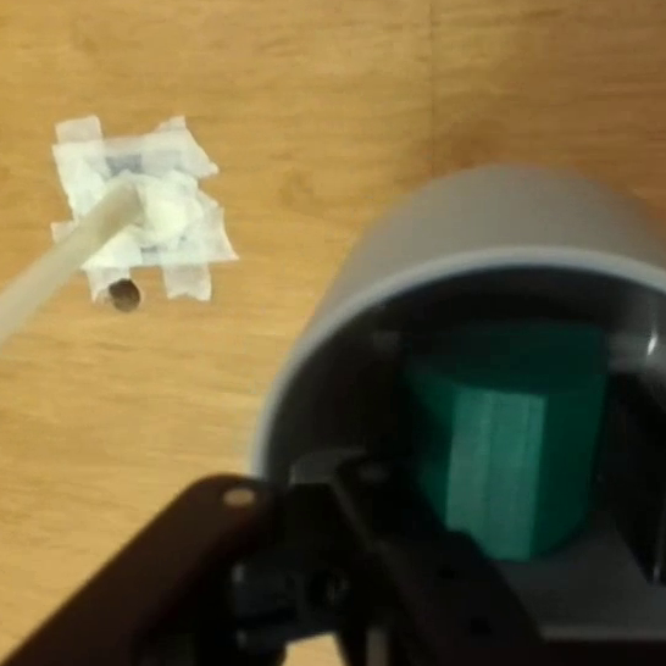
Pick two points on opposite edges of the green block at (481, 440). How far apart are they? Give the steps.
Real size: about 3.1 cm
Opposite edges: (415, 440), (598, 440)
Size in pixels = 598 - 415 = 183 px
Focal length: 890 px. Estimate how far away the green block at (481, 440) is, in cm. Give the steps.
Depth = focal length * real size / size in pixels = 890 * 3.1 / 183 = 15.1 cm
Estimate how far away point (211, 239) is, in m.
0.212
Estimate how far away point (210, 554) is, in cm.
10.6
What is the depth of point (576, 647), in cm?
9.4
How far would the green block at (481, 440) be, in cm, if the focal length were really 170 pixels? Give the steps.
Depth = focal length * real size / size in pixels = 170 * 3.1 / 183 = 2.9 cm
